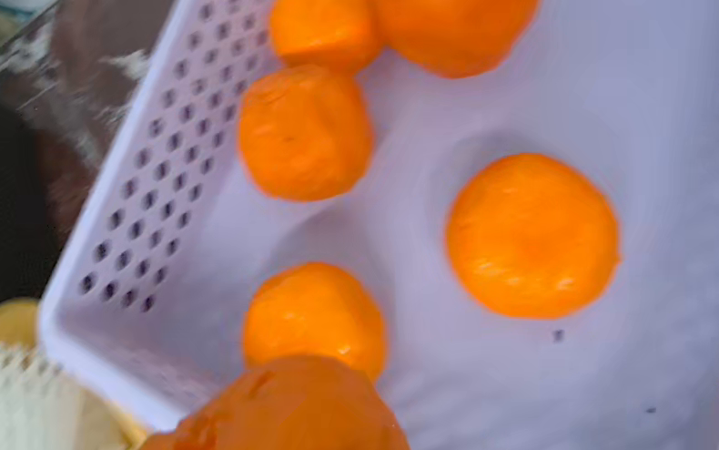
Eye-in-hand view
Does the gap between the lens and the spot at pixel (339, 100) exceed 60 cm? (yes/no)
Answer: no
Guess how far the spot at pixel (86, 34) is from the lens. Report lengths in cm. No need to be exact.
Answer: 40 cm
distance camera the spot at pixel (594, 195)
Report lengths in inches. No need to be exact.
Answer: 10 in
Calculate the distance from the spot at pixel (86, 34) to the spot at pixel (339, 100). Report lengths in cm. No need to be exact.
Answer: 24 cm
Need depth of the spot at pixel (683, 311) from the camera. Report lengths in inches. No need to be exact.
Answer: 11 in
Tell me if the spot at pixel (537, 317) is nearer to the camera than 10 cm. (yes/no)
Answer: no
